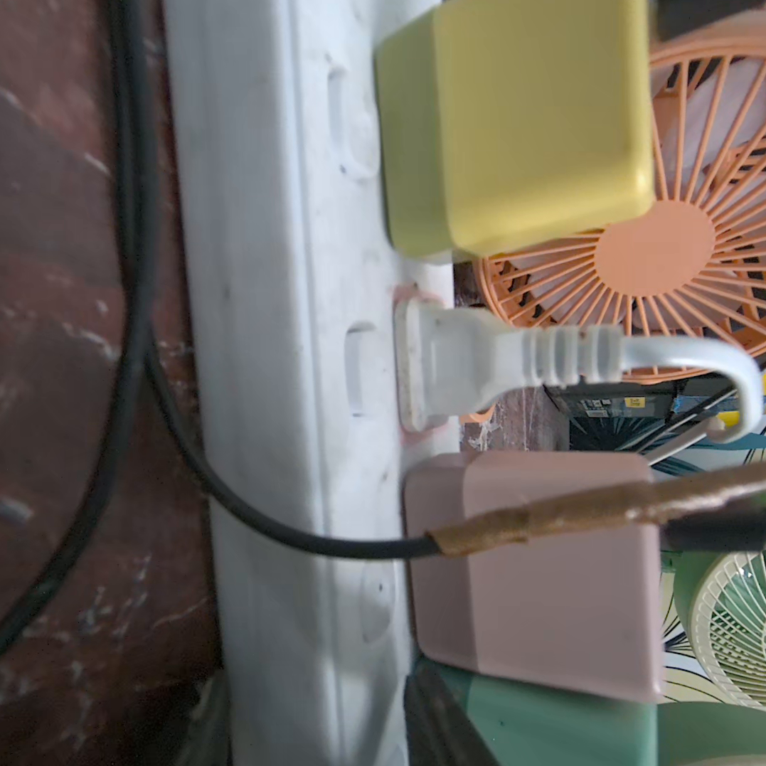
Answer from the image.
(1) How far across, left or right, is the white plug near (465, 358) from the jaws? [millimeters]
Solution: 30 millimeters to the right to line up with the white plug near (465, 358).
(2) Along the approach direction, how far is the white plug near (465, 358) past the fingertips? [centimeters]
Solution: Roughly 2.9 centimeters.
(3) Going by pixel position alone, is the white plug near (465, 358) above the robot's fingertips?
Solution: Yes.
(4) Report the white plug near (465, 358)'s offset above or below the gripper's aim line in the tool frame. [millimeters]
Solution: The up/down offset of the white plug near (465, 358) from the tool axis, in the gripper frame, is 54 millimeters up.
